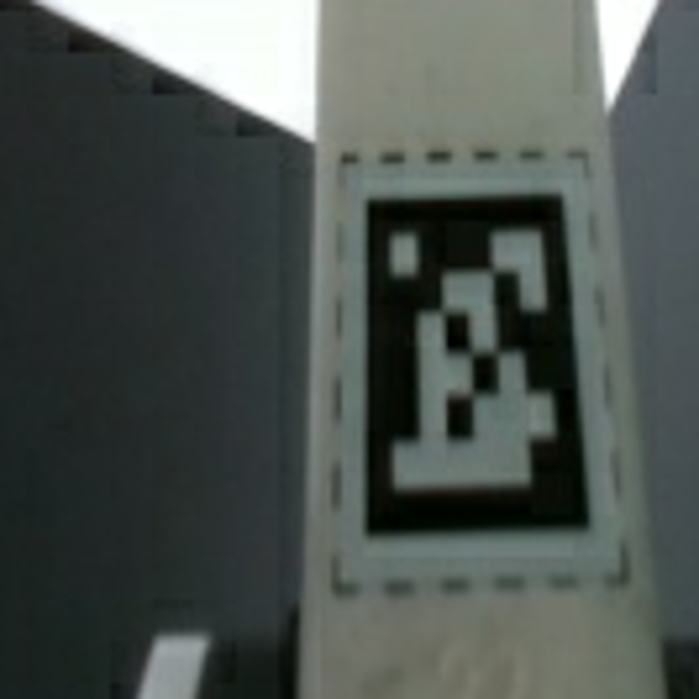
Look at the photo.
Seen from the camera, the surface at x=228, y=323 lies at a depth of 221 mm.
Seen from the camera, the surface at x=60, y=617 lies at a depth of 291 mm.
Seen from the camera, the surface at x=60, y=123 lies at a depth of 194 mm.
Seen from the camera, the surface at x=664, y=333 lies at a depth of 214 mm.
